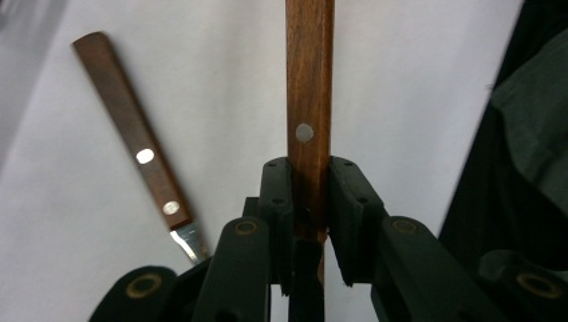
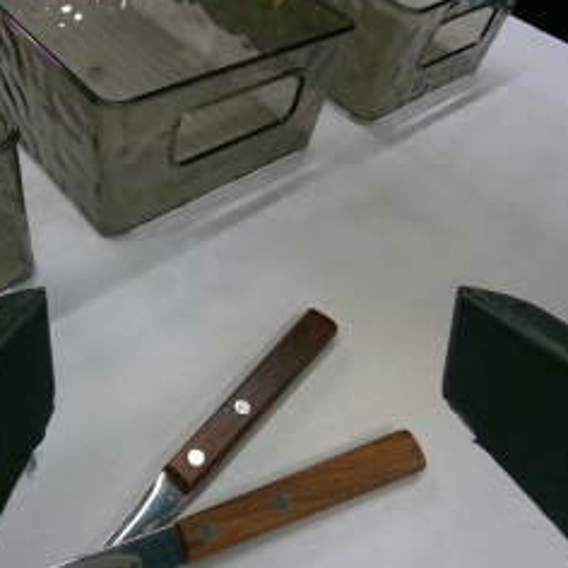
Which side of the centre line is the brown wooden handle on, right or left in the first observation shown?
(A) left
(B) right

A

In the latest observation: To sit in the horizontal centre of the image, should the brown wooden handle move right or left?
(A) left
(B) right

A

